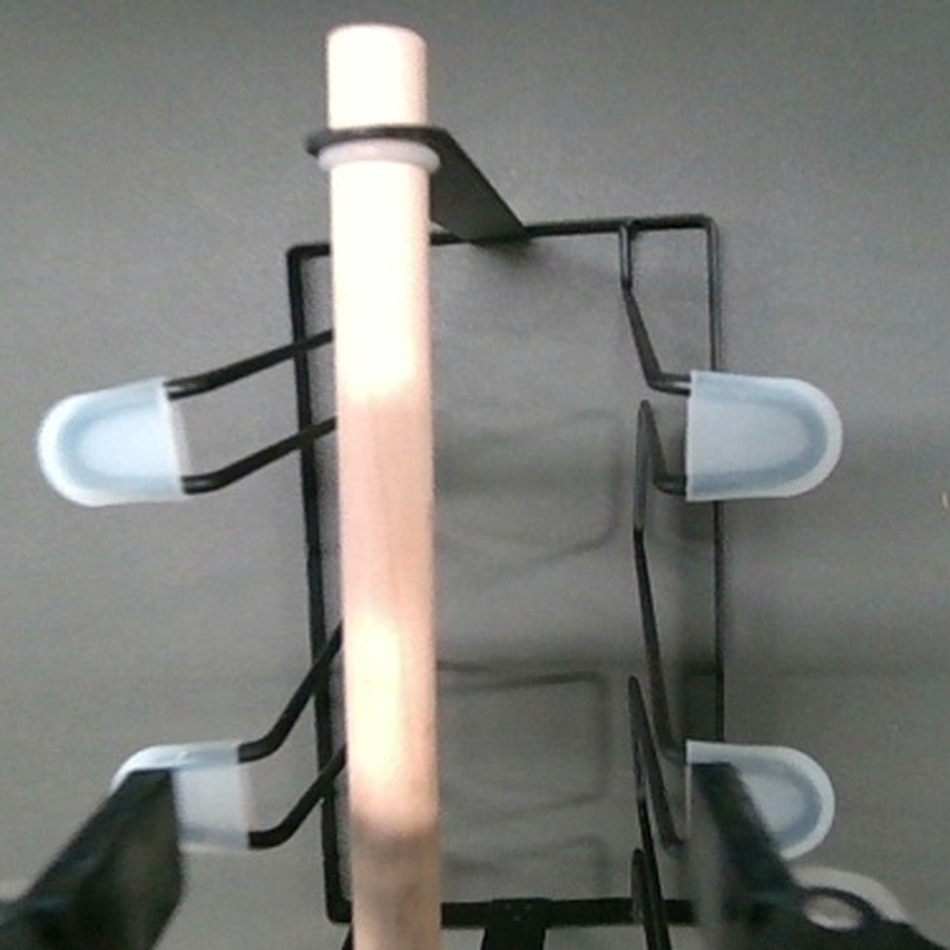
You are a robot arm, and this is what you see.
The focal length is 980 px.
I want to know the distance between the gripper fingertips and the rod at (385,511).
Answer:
2.5 inches
